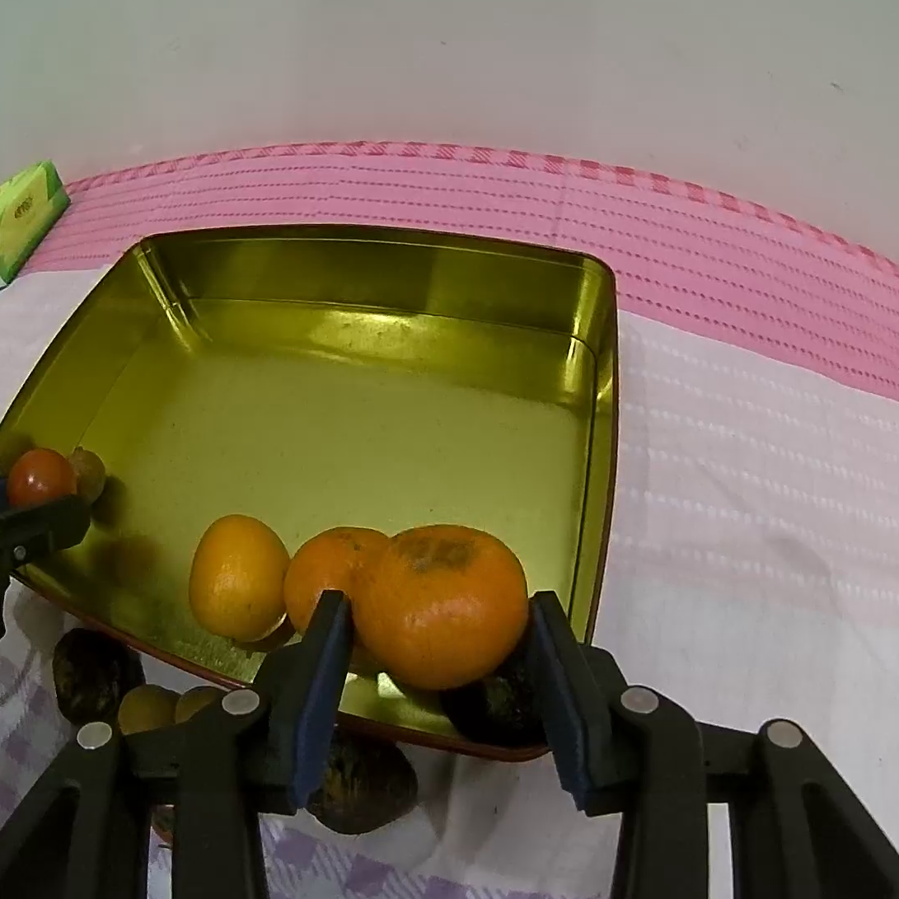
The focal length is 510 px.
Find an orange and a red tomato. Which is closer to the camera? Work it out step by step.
Orange: at (442, 598), depth ≈ 9.8 cm
Red tomato: at (44, 475), depth ≈ 14.5 cm
Comparison: 9.8 < 14.5
Closer to the camera: orange
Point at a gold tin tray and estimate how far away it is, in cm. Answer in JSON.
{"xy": [305, 378], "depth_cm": 22.0}
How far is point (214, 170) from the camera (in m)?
0.341
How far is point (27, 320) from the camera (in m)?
0.276
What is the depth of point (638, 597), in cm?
16.5
